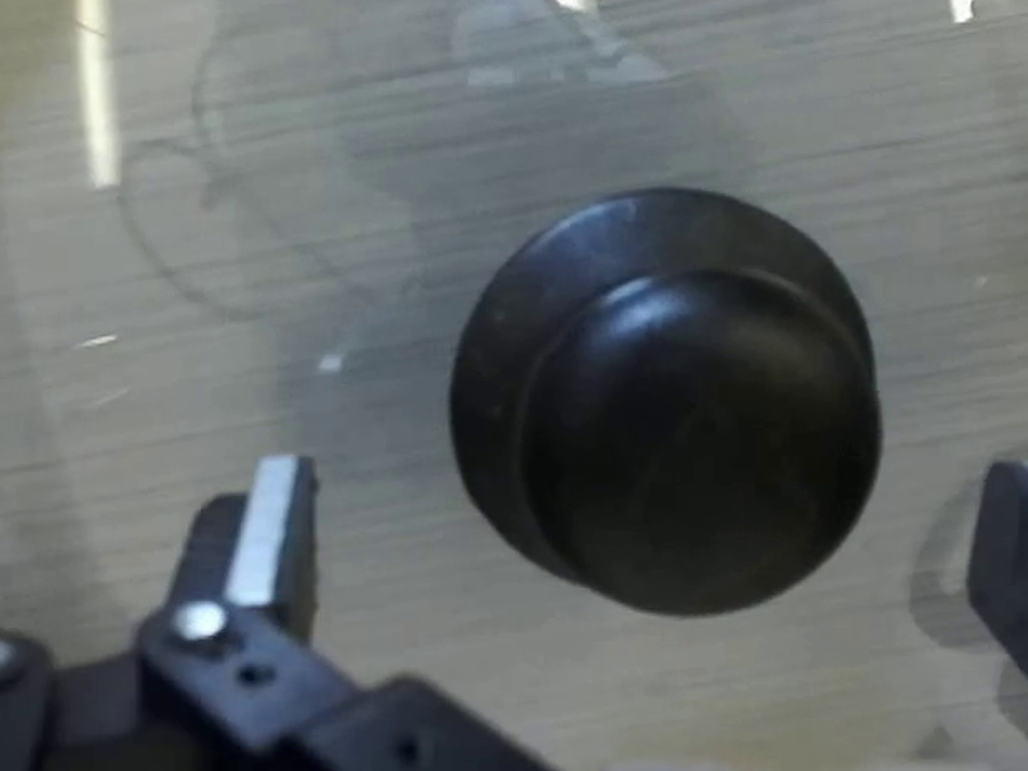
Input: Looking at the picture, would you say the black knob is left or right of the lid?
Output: right
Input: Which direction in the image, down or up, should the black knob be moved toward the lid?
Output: up
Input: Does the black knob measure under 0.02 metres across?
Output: nope
